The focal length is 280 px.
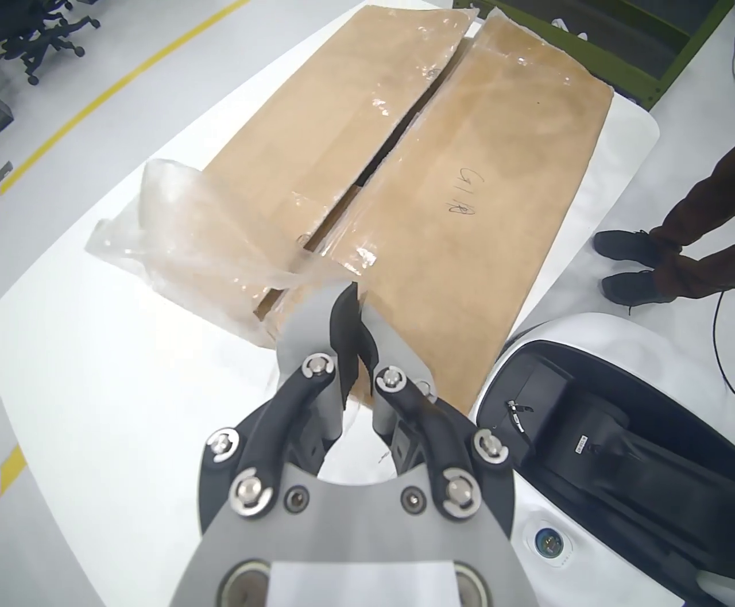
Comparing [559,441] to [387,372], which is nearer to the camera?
[387,372]

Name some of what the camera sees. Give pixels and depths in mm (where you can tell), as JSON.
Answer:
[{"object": "clear film", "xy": [189, 230]}, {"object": "box", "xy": [488, 230], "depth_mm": 166}]

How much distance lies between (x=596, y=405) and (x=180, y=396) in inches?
31.84

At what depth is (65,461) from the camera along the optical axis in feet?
1.013

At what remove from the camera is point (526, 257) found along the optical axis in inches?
6.32

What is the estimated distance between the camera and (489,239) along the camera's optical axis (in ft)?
0.539

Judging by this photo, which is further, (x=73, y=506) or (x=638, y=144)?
(x=638, y=144)

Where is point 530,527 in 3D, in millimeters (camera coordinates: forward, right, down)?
(453, 305, 388)

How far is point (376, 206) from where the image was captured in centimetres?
17.8

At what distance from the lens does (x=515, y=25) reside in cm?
20.2

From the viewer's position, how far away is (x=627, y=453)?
53.1cm

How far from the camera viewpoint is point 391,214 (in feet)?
0.573

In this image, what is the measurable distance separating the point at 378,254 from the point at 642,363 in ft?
2.243

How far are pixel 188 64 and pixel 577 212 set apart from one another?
7.103 ft

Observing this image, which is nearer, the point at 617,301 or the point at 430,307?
the point at 430,307

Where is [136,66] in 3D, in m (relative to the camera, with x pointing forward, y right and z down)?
(1.553, -1.376, -1.493)

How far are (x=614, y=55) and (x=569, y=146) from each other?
0.974 metres

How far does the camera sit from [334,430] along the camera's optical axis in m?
0.099
